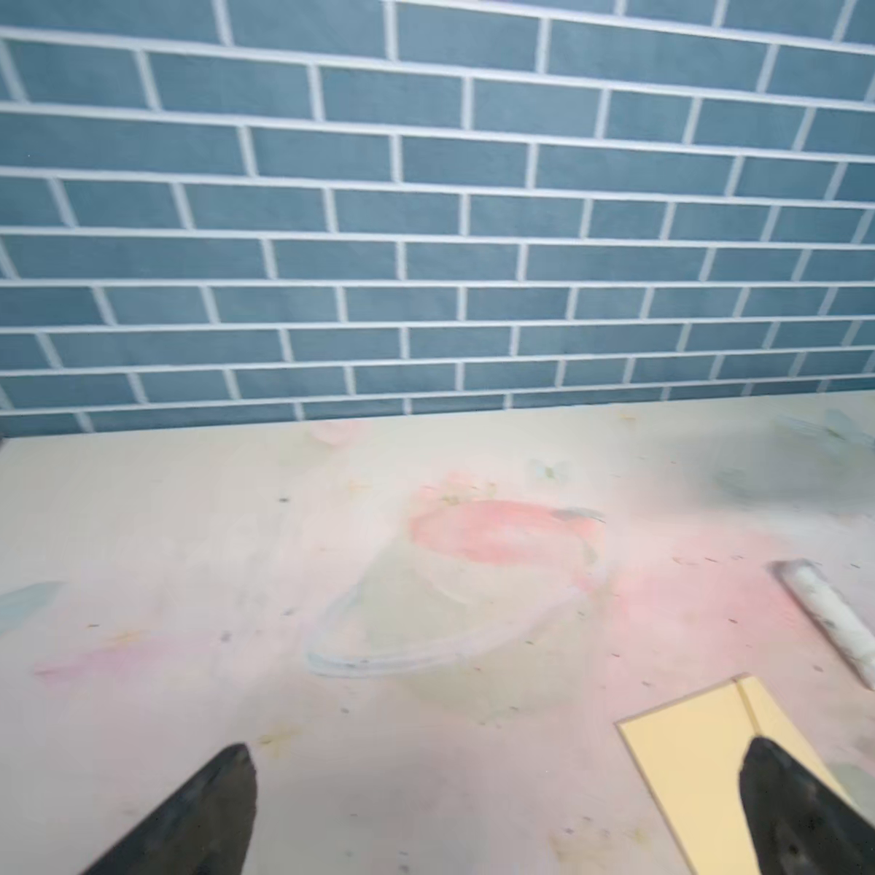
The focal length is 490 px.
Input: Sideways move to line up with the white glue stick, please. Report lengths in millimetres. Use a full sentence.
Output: The arm's lateral step to align the jaws with the white glue stick is 268 mm to the right.
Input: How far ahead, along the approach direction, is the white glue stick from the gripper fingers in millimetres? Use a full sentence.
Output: The remaining forward travel before the fingers are even with the white glue stick is 200 mm.
